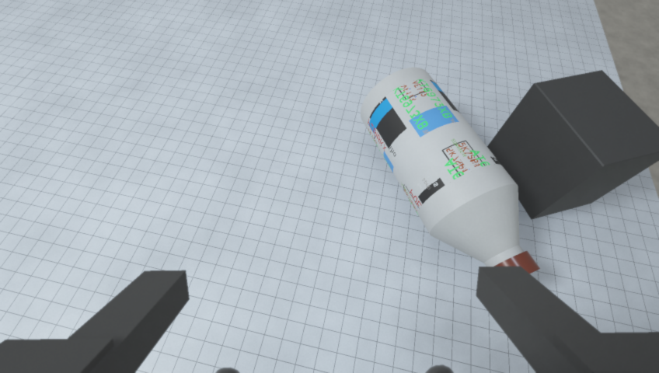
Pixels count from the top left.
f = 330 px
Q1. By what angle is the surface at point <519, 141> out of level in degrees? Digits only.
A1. 90

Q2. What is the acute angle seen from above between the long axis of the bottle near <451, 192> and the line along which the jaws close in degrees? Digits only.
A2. 68

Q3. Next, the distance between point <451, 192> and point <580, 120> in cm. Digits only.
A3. 11

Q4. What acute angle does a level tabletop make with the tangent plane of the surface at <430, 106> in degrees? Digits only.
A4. 2

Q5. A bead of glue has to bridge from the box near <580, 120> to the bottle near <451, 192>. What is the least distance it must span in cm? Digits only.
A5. 3

